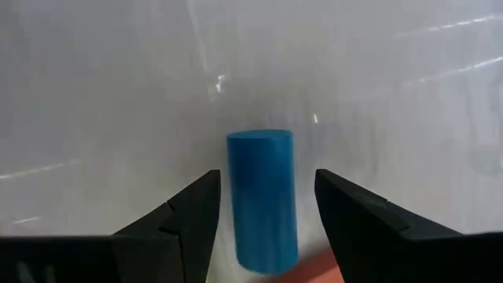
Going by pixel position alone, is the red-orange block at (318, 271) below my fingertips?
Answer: Yes.
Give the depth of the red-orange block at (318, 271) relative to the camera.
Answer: I'd estimate 5.3 in.
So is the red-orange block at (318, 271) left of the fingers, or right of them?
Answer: Looks like right.
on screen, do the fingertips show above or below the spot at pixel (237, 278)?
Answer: In the picture, the fingertips are above the spot at pixel (237, 278).
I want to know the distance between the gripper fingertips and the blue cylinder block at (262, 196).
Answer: 0.3 in, roughly.
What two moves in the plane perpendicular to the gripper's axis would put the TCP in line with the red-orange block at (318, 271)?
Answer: You'd move 1.0 in right and 2.2 in down.
